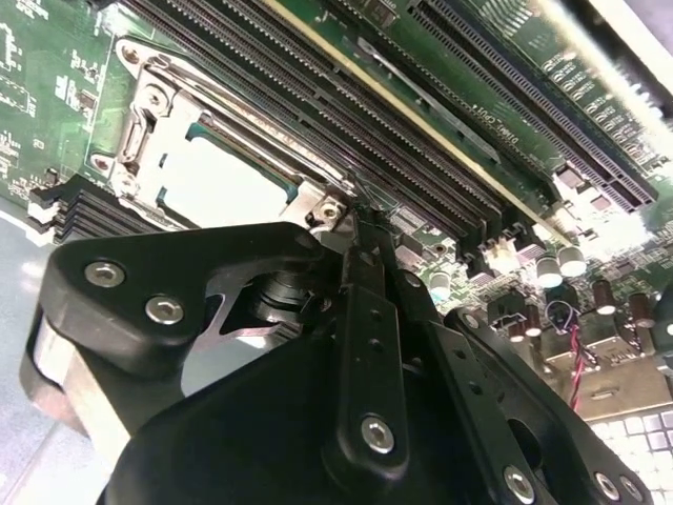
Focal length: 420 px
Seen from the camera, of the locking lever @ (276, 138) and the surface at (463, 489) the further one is the locking lever @ (276, 138).
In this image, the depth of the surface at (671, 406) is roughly 14.4 cm.
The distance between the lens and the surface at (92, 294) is 6.7 cm.
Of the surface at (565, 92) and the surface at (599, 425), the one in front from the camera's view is the surface at (565, 92).
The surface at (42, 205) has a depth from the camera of 16.5 cm.
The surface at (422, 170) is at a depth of 13.6 cm.
